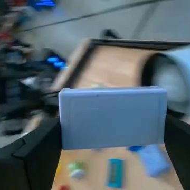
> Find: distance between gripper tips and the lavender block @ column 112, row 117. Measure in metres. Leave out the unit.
0.013
